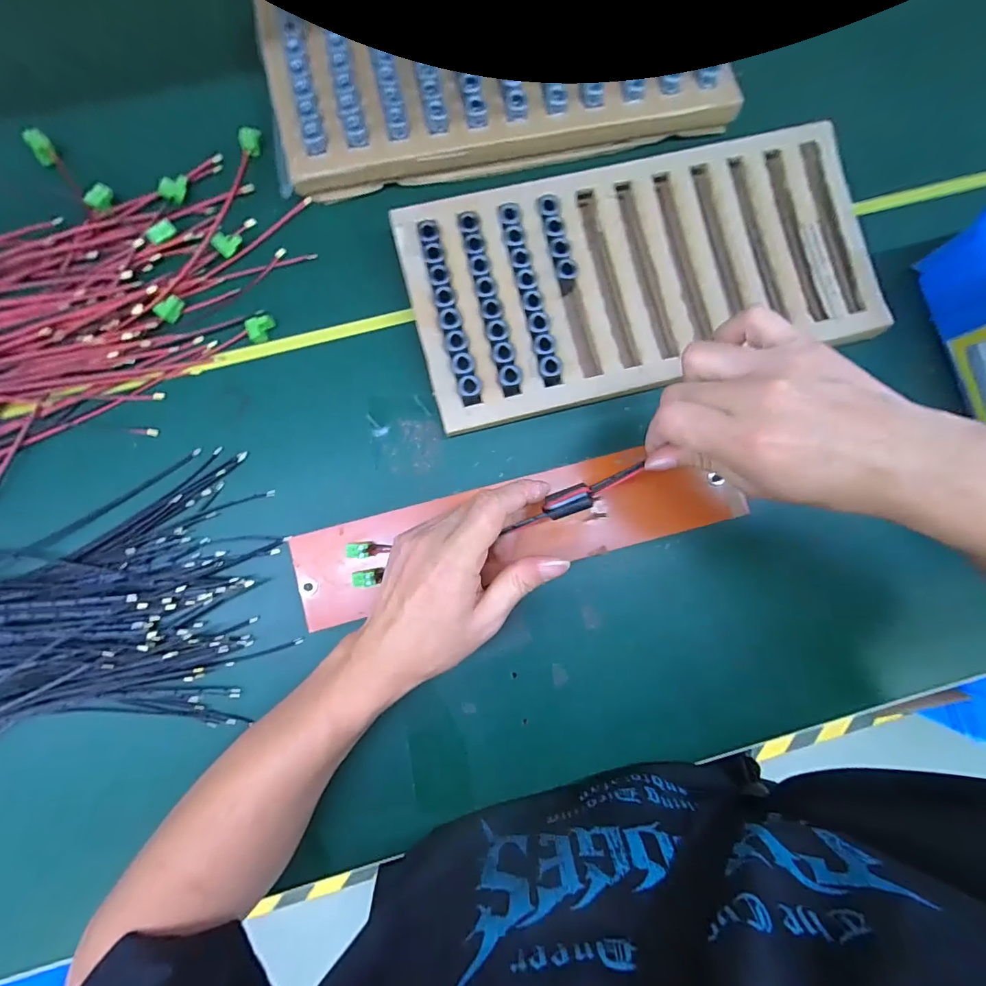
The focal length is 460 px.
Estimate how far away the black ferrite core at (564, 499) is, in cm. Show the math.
Edge pixels: (542, 511), (592, 493)
Physical size ≈ 3.5 cm
Size in the image = sqrt((592 - 542)^2 + (511 - 493)^2) = 53 px
Distance from the camera = focal length * physical size / size in the image = 460 * 3.5 / 53 = 30.4 cm
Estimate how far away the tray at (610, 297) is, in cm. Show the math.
Edge pixels: (415, 324), (858, 221)
Physical size ≈ 36.3 cm
Size in the image = sqrt((858 - 415)^2 + (324 - 221)^2) = 455 px
Distance from the camera = focal length * physical size / size in the image = 460 * 36.3 / 455 = 36.7 cm
